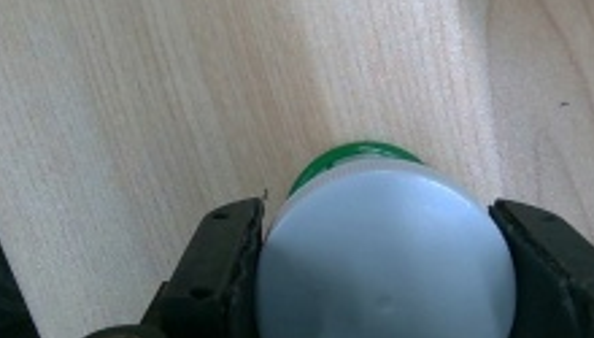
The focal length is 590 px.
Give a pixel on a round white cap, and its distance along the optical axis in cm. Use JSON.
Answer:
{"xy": [382, 301], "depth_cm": 8.3}

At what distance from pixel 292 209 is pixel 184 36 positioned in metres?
0.070

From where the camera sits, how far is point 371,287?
0.083 meters

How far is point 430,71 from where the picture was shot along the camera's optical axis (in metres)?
0.135

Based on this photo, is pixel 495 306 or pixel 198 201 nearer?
pixel 495 306

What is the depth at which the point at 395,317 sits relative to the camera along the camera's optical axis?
0.083 m

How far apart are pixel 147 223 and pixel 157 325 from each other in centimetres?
7.4

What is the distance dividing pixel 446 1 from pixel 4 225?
118mm

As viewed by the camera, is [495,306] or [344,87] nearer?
[495,306]

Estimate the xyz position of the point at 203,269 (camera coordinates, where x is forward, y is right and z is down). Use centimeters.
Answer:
(7.9, -1.2, 1.4)

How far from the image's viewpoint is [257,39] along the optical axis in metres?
0.137

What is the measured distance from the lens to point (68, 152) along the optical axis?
14.3 centimetres

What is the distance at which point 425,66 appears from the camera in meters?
0.135

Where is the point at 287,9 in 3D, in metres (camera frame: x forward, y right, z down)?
(0.135, -0.002, -0.036)

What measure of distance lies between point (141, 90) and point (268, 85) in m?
0.030

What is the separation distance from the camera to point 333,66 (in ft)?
0.447

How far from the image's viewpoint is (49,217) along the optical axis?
14.6 cm
